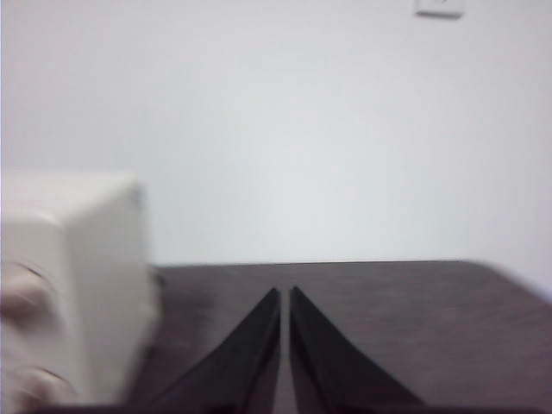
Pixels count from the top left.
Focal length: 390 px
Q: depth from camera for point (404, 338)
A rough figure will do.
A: 50 centimeters
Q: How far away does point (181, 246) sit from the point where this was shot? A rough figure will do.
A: 76 centimeters
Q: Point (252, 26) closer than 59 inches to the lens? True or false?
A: True
